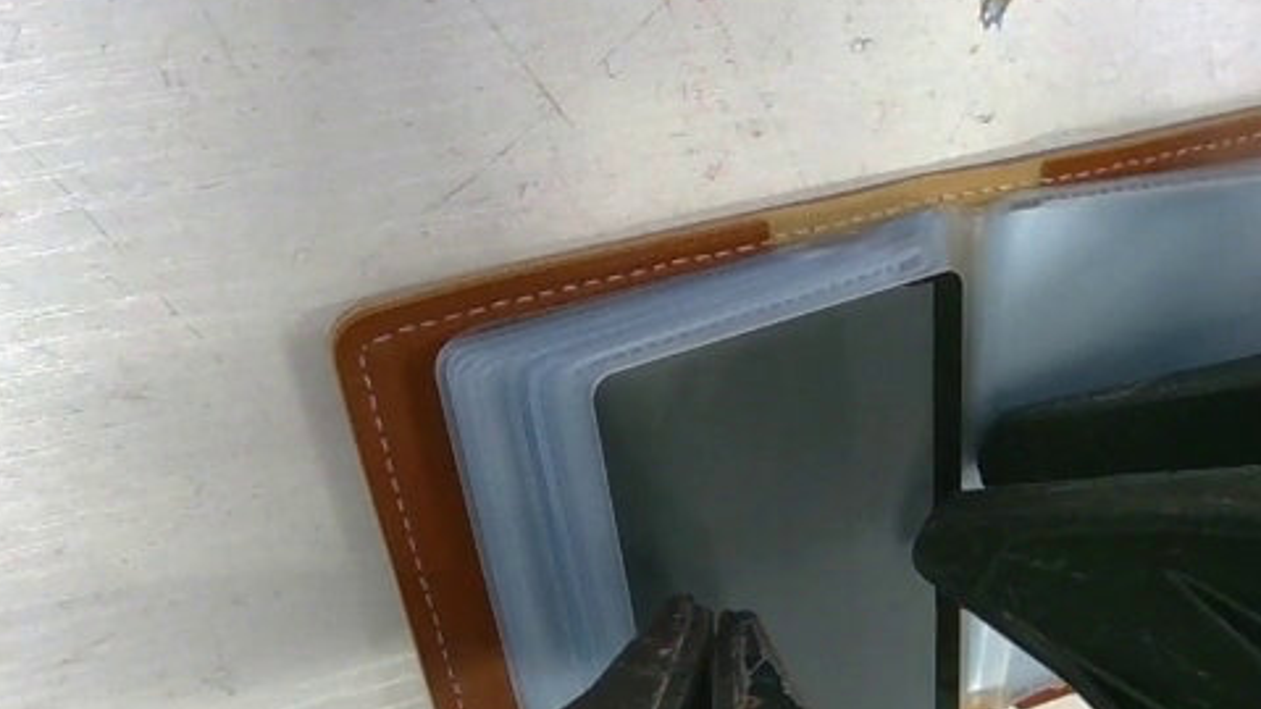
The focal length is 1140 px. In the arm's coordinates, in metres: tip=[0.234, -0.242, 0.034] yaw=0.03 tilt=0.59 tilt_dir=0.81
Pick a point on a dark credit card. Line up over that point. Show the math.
Dark credit card: at (789, 487)
Spot straight below the gripper: (678, 585)
Gap right in the image ~ 0.017 m
Gap up in the image ~ 0.011 m
Image right, in the arm's axes = (cos(yaw), sin(yaw)) = (cos(0.03), sin(0.03)) = (1.000, 0.030)
Image up, in the arm's axes = (-sin(yaw), cos(yaw)) = (-0.030, 1.000)
Move = gap right * image right + gap up * image up = 0.017 * (1.000, 0.030) + 0.011 * (-0.030, 1.000) = (0.017, 0.012) m
New position = tip + move = (0.234, -0.242) + (0.017, 0.012) = (0.251, -0.230) m
Distance to move = sqrt(0.017**2 + 0.012**2) = 0.021 m
Lined up before the move (within 0.02 m)? 0.021 >= 0.02, so no
